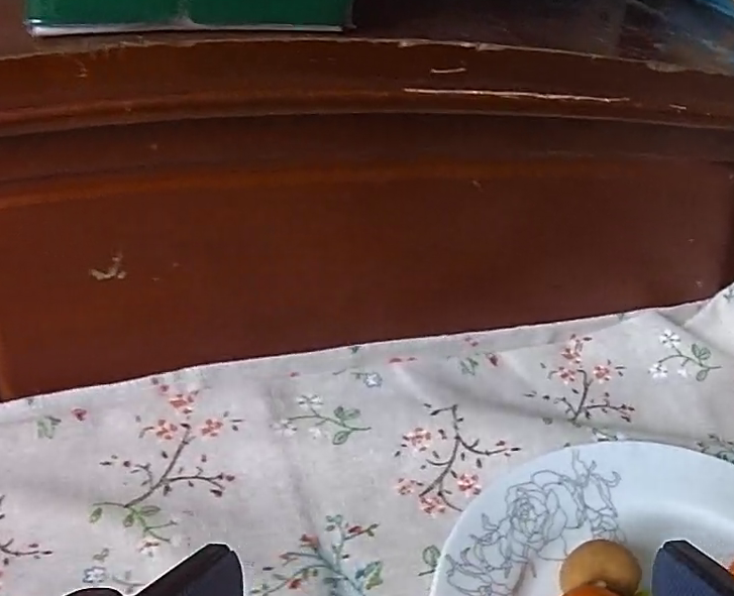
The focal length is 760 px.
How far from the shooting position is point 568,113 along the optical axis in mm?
297

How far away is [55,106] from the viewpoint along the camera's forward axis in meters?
0.238

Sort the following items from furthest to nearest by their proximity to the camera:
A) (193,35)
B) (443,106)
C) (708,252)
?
(708,252) > (443,106) > (193,35)

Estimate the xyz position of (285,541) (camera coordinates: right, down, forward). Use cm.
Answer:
(-3.3, 9.4, 28.3)

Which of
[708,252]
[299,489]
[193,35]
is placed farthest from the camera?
[708,252]

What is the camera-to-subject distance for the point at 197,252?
0.307 m

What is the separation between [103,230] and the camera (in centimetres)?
28.7

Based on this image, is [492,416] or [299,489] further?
[492,416]

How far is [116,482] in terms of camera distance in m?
0.297

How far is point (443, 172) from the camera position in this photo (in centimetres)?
31.8

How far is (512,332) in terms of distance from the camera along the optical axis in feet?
1.262

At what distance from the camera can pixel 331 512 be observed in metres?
0.298

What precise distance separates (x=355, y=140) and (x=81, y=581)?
0.201 metres

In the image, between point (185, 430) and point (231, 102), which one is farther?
point (185, 430)

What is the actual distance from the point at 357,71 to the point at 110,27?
0.292ft

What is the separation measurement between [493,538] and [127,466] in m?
0.154

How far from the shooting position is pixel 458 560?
26.6 cm

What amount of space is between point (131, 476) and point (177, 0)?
0.617 feet

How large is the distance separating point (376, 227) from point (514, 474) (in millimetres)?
121

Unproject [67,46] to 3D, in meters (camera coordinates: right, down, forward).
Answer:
(-0.102, -0.086, 0.231)

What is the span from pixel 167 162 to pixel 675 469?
25.6 centimetres

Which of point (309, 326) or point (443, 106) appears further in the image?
point (309, 326)

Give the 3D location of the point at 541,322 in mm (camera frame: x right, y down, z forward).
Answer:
(94, 13, 399)
